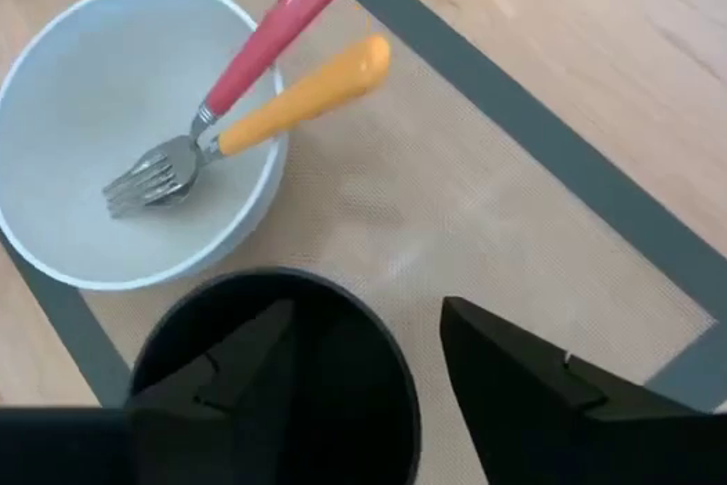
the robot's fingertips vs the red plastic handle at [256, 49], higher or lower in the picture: lower
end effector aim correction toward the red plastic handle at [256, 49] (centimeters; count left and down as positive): [3.9, -6.4]
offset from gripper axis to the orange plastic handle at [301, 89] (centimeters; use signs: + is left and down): [1.9, -4.9]
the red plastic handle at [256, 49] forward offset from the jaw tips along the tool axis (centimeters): 10.5
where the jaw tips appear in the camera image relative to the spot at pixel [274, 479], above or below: above
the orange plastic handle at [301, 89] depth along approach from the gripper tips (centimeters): 7.3
